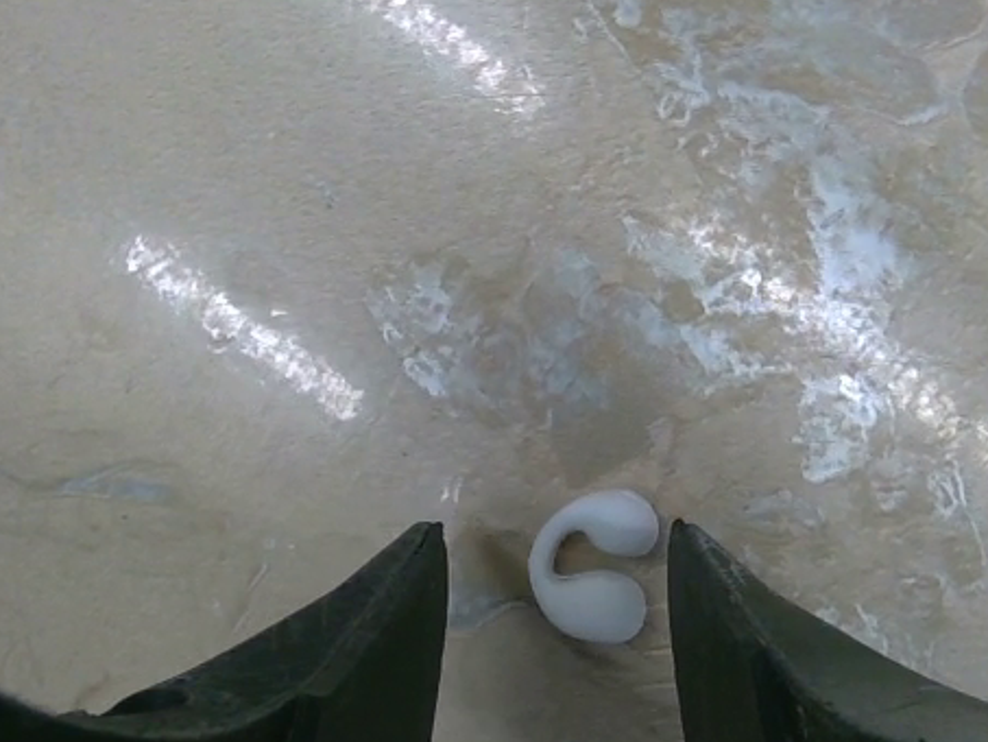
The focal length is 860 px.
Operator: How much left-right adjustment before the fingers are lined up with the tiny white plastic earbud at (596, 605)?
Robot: 0.008m right, approximately.
